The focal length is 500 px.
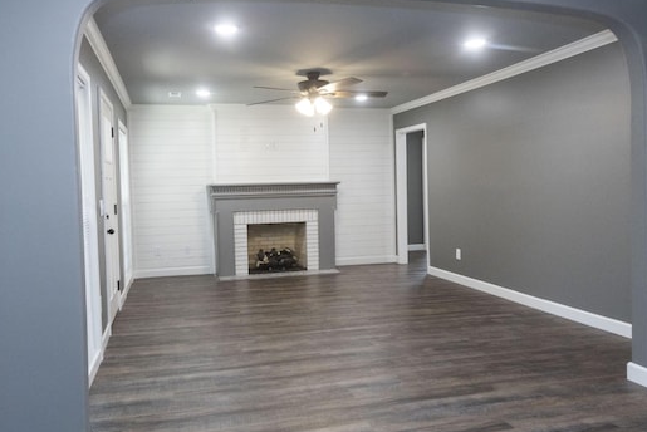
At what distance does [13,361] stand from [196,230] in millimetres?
5204

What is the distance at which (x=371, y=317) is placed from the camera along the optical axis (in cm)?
493

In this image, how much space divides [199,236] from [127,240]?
1.04 m

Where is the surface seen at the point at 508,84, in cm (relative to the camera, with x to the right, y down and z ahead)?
(197, -141, 541)

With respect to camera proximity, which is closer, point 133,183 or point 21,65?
point 21,65

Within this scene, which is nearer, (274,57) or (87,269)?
(87,269)

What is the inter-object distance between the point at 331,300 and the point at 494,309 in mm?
1716

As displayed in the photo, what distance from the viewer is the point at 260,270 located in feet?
24.9

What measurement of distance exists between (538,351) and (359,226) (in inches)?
174

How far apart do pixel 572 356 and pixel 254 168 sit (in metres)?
4.97

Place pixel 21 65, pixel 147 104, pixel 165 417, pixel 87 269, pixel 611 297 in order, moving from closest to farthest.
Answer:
pixel 21 65 → pixel 165 417 → pixel 87 269 → pixel 611 297 → pixel 147 104

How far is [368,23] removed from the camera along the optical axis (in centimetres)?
369

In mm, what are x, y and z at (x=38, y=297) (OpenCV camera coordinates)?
(-1260, 357, 2203)

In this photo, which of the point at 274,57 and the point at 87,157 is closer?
the point at 87,157

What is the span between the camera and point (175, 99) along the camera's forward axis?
6.75 m

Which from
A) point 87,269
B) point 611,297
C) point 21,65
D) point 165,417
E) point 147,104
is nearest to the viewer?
point 21,65

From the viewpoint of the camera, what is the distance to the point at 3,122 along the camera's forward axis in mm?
2127

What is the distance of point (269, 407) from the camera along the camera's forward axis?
2.96 m

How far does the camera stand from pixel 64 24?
2162mm

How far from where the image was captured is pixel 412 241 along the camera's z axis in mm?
10093

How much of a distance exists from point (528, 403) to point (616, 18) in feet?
7.65

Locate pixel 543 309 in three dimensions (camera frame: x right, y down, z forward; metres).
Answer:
(2.15, 0.91, 5.03)

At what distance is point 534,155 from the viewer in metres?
5.08
